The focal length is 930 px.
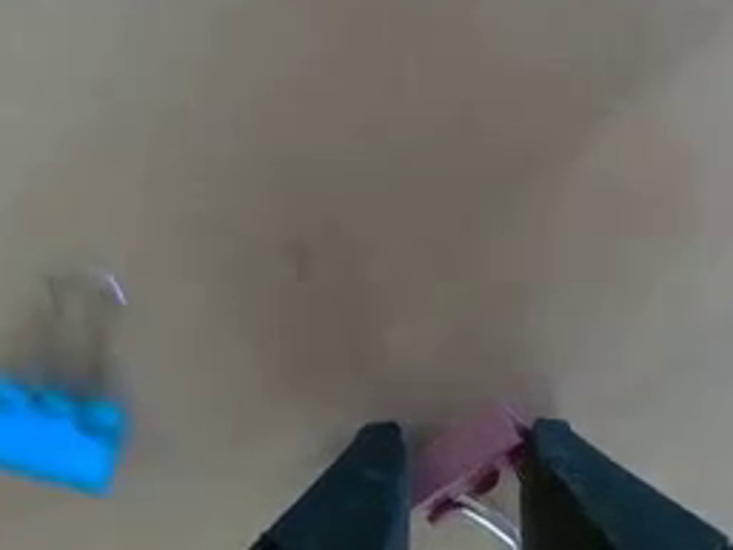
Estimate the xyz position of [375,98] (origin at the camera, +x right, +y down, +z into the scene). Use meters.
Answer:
(0.001, -0.019, 0.101)

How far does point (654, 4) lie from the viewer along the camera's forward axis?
0.100 m

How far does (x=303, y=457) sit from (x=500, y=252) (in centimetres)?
3.5

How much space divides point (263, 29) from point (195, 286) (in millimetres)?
30

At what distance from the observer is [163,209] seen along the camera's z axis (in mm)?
103

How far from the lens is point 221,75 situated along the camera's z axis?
99mm

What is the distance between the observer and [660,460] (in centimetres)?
11.7

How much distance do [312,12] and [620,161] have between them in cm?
3.8

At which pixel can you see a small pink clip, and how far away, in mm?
(463, 457), 112 mm

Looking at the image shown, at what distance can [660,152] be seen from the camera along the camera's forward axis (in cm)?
10.5

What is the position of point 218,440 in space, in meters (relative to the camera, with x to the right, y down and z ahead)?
(-0.018, 0.020, 0.113)

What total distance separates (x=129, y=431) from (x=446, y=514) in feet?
0.134

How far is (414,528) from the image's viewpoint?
11.8 centimetres

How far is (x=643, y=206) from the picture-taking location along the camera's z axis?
0.107 meters

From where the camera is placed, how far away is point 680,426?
0.116m

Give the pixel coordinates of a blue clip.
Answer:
(52, 434)

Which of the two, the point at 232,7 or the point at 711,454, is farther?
the point at 711,454
